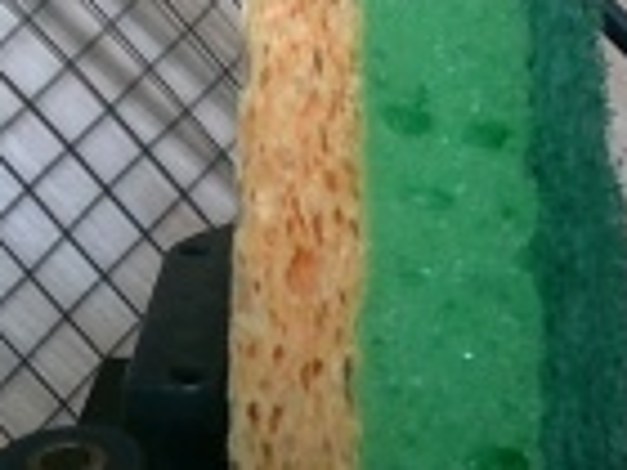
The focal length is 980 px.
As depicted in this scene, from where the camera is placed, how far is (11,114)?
0.212m

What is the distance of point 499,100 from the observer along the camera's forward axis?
70 mm

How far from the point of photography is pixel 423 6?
73mm

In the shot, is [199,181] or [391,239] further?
[199,181]

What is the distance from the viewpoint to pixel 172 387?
76 millimetres

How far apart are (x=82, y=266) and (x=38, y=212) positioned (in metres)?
0.015

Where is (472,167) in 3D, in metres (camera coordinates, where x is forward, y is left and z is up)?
(0.068, -0.011, 0.005)

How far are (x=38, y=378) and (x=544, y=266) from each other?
0.161 metres

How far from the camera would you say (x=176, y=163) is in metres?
0.221

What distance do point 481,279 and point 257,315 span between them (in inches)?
0.63

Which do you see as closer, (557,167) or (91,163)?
(557,167)

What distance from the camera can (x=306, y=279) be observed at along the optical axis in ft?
0.225

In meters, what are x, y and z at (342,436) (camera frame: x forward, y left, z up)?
(0.065, -0.002, -0.014)

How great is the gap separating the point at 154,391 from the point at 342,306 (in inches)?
0.72

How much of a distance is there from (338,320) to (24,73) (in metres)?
0.166

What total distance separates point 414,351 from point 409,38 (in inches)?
0.91

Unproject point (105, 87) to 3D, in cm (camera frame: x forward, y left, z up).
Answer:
(21.8, 4.7, 3.3)

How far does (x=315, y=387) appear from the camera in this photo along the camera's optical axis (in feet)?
0.218

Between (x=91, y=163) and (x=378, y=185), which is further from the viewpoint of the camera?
(x=91, y=163)

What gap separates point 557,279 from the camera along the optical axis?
2.63 inches

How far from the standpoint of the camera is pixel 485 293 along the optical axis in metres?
0.066
